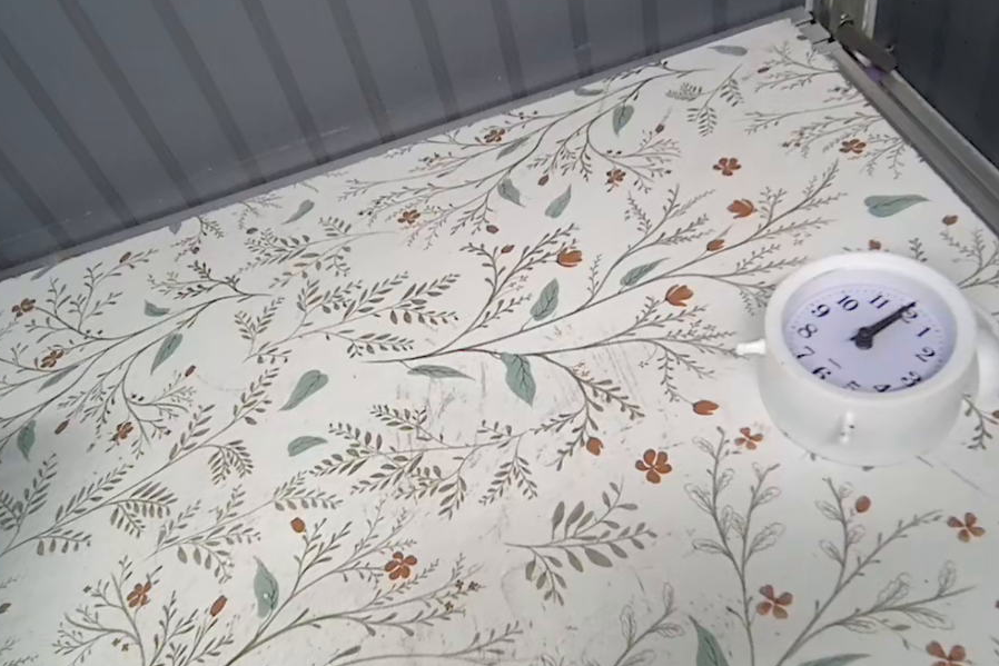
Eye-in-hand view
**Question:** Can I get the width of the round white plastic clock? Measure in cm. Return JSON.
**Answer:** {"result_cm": 9.4}

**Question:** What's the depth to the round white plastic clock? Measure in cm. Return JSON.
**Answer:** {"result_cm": 33.0}

